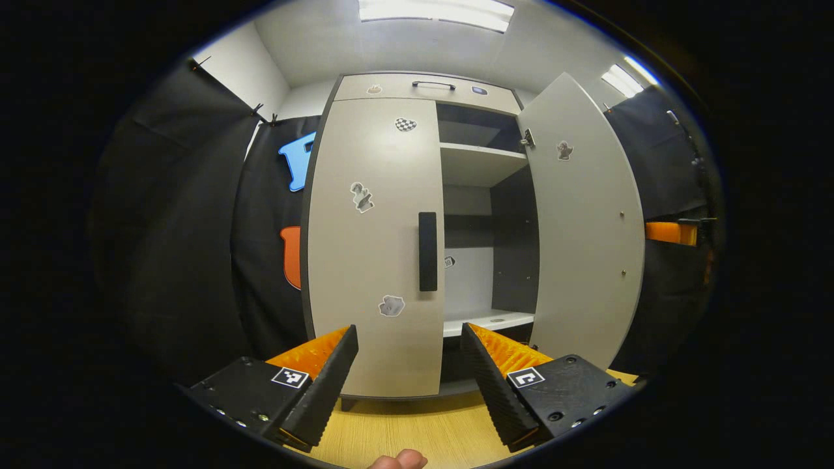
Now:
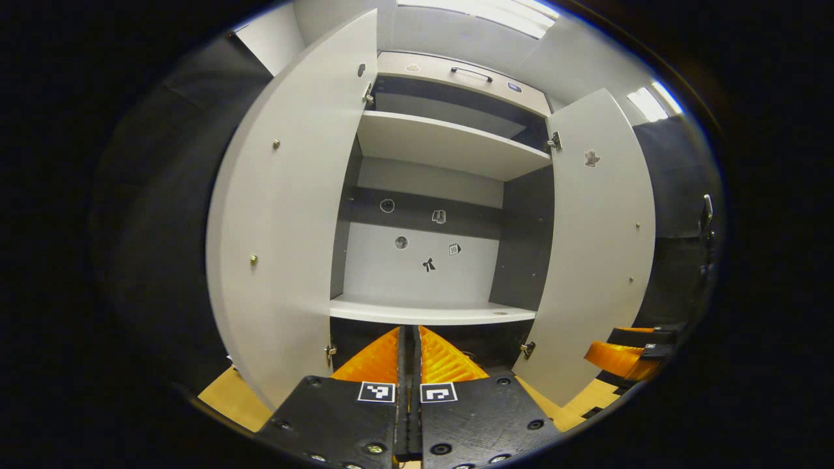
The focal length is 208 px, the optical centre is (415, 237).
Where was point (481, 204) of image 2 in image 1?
[470, 214]
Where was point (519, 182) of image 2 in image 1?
[503, 185]
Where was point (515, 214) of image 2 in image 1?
[504, 219]
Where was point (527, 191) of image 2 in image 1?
[512, 194]
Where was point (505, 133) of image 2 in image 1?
[478, 140]
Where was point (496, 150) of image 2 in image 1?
[471, 161]
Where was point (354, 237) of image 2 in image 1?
hidden
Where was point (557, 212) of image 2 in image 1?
[540, 212]
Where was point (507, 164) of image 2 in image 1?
[485, 171]
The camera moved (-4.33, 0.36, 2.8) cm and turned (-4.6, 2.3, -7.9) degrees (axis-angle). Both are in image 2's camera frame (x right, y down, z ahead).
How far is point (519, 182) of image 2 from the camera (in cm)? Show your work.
Same point in image 1: (503, 185)
Lens distortion: too large to triangulate
Depth by eye ≈ 54.9 cm
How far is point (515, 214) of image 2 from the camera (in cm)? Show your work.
Same point in image 1: (504, 219)
Lens distortion: too large to triangulate
Depth by eye ≈ 56.7 cm
